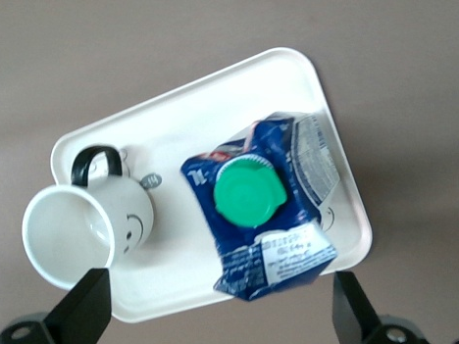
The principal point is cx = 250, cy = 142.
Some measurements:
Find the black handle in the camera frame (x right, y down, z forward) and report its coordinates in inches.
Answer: -6.0, 0.8, 13.5
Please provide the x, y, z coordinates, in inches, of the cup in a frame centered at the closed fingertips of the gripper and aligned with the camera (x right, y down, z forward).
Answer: -6.6, 1.1, 9.4
